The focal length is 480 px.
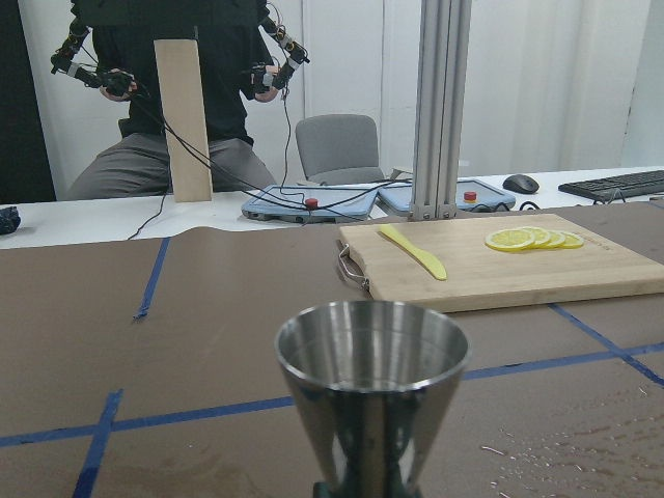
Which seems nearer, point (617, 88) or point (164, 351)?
point (164, 351)

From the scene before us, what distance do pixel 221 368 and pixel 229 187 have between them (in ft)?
3.78

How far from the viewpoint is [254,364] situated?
39.3cm

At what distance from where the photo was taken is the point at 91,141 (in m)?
2.32

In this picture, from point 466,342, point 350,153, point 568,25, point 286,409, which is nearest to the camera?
point 466,342

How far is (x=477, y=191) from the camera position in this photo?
120.6 centimetres

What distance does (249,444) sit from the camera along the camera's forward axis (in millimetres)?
309

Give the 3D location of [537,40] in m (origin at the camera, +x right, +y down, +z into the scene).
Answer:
(1.114, -1.144, 2.611)

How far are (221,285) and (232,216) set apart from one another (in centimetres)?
62.8

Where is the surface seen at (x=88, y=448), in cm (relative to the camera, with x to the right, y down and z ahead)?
(-15.5, 12.5, 30.6)

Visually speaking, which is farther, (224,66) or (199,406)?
(224,66)

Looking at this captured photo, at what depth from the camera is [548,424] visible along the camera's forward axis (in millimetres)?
322

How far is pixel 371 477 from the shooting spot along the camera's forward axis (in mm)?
152

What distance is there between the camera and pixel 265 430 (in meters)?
0.32

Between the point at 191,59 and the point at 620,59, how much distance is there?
2.01m

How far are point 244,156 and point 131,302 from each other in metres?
1.09

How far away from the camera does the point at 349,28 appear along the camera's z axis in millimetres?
2430

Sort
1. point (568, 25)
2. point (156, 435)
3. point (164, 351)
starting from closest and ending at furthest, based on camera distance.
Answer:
point (156, 435) → point (164, 351) → point (568, 25)

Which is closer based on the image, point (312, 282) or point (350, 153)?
point (312, 282)

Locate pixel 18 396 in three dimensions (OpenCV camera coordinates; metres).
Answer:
(-0.234, 0.108, 0.357)

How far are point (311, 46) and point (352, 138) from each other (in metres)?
0.58

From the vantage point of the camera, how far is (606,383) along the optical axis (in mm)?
363

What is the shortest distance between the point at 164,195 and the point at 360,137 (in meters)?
1.14
